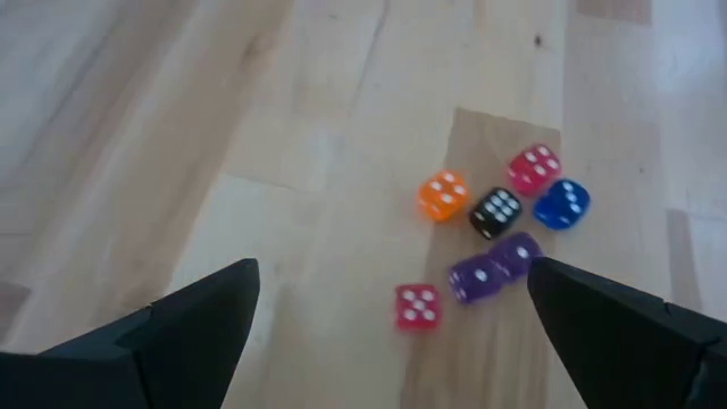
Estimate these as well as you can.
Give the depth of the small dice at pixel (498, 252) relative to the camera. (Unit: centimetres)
12.4 cm
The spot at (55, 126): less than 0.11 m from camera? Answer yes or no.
no
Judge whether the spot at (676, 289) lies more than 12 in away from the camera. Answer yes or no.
no
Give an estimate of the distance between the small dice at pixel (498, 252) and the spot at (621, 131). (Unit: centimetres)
8.9 cm
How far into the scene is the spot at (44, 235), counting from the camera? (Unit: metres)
0.133 m
